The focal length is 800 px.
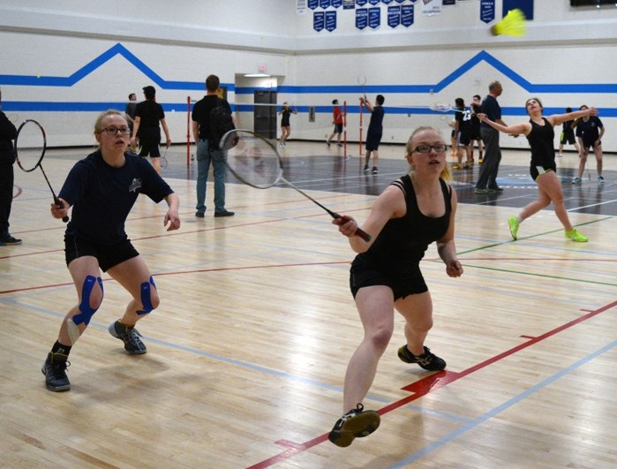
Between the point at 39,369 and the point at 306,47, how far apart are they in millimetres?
34194

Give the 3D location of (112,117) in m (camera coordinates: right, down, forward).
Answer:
(-1.30, -0.77, 5.27)

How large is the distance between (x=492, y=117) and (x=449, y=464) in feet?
42.6

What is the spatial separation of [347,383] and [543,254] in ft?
21.4

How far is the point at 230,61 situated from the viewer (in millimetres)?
35656

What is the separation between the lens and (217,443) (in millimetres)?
4195

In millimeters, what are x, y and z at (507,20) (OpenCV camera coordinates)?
(7488, -8054, 29984)

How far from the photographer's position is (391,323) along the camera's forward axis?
421 centimetres

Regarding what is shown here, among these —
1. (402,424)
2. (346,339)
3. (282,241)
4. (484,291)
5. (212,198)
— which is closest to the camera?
(402,424)

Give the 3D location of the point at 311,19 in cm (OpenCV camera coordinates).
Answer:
(13, -1016, 3766)

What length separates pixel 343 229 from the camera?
3910 millimetres

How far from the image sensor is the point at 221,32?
34.8m

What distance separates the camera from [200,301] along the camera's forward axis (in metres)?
7.43

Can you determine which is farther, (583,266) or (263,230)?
(263,230)

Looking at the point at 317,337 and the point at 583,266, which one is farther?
the point at 583,266

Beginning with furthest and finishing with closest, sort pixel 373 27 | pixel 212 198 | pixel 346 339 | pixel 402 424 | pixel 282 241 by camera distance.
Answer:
pixel 373 27 > pixel 212 198 > pixel 282 241 > pixel 346 339 > pixel 402 424

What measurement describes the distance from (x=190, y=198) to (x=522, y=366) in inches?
425

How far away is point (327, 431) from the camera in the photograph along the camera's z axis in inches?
173

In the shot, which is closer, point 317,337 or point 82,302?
point 82,302

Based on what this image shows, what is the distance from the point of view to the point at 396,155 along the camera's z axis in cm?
2905

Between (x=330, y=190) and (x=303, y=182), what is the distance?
1.68 metres

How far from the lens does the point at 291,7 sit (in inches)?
1489

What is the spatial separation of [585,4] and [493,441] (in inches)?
1121
